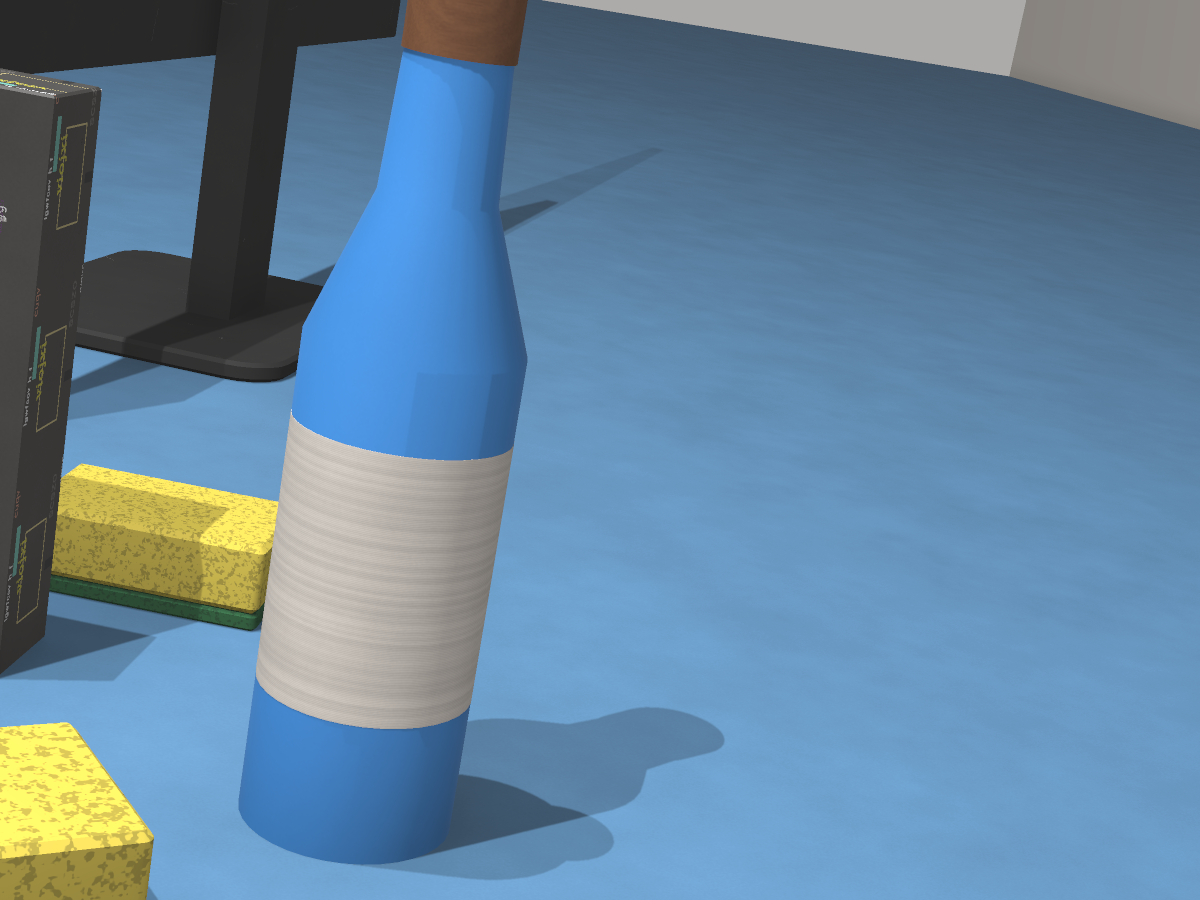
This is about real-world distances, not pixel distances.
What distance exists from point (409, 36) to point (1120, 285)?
1.480 m

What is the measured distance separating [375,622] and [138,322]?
22.01 inches

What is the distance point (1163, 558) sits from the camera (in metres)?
0.971

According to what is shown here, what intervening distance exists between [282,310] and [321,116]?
0.991 metres

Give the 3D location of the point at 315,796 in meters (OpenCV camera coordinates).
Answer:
(-0.076, 0.092, 0.529)

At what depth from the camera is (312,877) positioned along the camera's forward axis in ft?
1.715

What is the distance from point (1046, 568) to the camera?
36.18 inches

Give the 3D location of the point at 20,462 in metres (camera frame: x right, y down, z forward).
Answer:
(-0.172, 0.004, 0.590)

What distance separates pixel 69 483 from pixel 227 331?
0.352 m

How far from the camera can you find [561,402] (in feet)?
3.491

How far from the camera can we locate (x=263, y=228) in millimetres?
1094

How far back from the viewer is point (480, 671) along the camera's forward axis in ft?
2.231

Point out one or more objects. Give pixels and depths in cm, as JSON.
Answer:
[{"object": "bottle", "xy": [395, 472], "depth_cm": 50.4}]

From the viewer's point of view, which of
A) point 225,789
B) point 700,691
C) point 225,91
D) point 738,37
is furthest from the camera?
point 738,37

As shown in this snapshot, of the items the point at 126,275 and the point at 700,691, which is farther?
the point at 126,275

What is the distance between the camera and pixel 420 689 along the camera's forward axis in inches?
20.66

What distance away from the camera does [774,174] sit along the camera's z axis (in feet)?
7.431

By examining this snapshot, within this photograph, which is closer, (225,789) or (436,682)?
(436,682)
